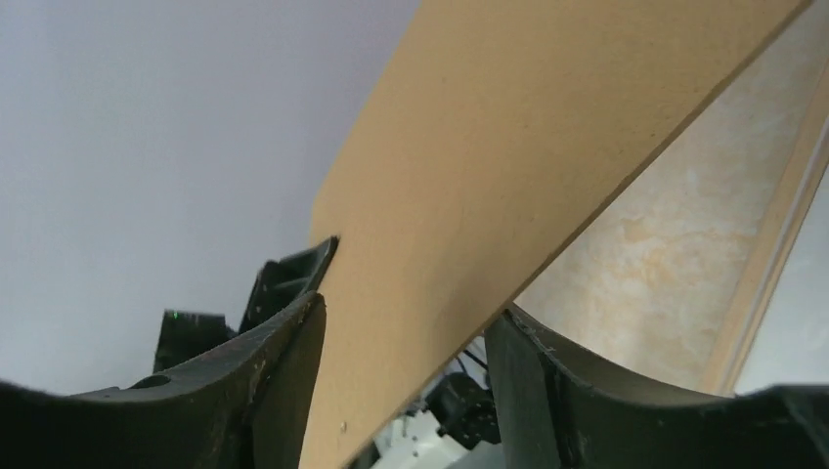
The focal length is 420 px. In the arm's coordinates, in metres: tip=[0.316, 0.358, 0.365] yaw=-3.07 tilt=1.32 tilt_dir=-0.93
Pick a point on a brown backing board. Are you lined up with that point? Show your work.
Brown backing board: at (804, 171)
Spot straight below the gripper: (428, 295)
Offset right in the image ≈ -0.015 m, after correcting for the viewing angle (in raw pixels, the point is right of the landing spot)
Offset up in the image ≈ 0.085 m
Image right, in the arm's axes = (cos(yaw), sin(yaw)) = (cos(-3.07), sin(-3.07)) = (-0.997, -0.072)
Image up, in the arm's axes = (-sin(yaw), cos(yaw)) = (0.072, -0.997)
Move = offset right · image right + offset up · image up = -0.015 · (-0.997, -0.072) + 0.085 · (0.072, -0.997) = (0.021, -0.084) m
Goal = tip + move = (0.316, 0.358) + (0.021, -0.084) = (0.337, 0.274) m
Length of the move = √(0.021² + (-0.084)²) = 0.087 m
Lined up (within 0.02 m)? 0.087 ≥ 0.02, so no
